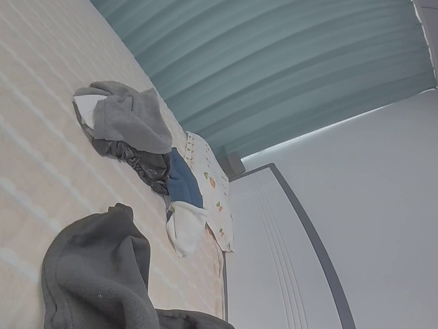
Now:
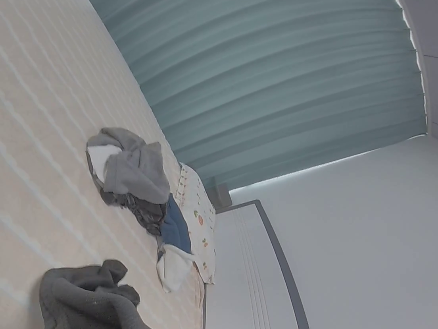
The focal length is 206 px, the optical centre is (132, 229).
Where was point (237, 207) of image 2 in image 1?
[251, 172]
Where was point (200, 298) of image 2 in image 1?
[219, 267]
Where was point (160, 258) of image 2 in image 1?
[169, 218]
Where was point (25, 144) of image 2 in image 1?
[1, 90]
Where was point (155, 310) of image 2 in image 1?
[168, 275]
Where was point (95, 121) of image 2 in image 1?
[83, 77]
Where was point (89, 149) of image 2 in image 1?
[76, 98]
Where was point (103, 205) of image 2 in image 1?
[96, 155]
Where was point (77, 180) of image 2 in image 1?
[63, 127]
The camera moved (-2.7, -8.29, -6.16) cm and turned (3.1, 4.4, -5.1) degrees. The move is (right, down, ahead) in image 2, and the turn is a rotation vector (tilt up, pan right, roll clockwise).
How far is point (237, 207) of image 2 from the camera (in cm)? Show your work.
Same point in image 1: (251, 172)
Lens distortion: too large to triangulate
Estimated depth: about 140.5 cm
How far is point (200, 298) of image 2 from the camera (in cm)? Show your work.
Same point in image 1: (219, 267)
Lens distortion: too large to triangulate
Estimated depth: about 91.6 cm
